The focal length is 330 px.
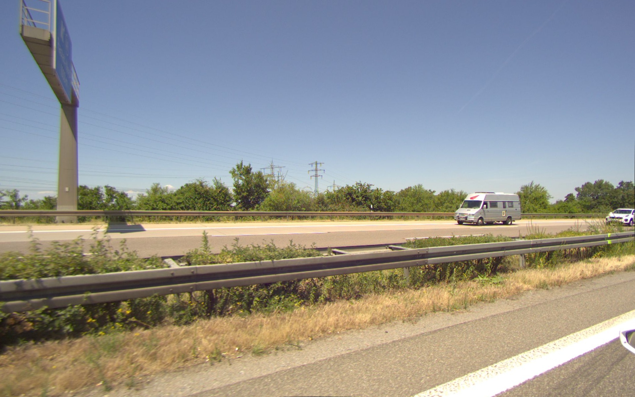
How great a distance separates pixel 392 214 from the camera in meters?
33.7

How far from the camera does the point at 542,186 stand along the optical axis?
5186 centimetres

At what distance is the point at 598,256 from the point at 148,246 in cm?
1323

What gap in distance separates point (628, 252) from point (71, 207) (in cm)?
2456

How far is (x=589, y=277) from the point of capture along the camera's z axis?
714 centimetres

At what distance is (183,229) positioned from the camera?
1523cm

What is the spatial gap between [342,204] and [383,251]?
26.0 metres

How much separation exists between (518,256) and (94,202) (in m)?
23.7

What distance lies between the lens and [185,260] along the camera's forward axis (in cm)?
428

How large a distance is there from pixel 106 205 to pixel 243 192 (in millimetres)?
9361

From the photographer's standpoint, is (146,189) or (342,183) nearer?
(146,189)

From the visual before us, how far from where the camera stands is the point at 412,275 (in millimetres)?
6289

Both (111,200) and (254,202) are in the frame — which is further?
(254,202)

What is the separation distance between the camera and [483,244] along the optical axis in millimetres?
6776

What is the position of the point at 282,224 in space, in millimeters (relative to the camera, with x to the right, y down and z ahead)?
(-2217, 1353, 19443)

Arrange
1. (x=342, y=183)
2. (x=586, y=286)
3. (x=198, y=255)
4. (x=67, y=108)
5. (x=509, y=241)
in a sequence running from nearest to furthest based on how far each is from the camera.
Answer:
(x=198, y=255) < (x=586, y=286) < (x=509, y=241) < (x=67, y=108) < (x=342, y=183)

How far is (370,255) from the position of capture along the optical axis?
520 cm

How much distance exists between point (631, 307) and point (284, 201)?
2356cm

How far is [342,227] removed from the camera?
1831 centimetres

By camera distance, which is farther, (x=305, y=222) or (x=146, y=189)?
(x=146, y=189)

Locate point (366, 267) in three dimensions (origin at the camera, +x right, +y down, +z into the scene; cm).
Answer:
(75, 102, 523)

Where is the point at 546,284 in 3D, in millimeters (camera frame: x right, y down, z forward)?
(4360, 1535, 6269)

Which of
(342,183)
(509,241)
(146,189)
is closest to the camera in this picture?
(509,241)
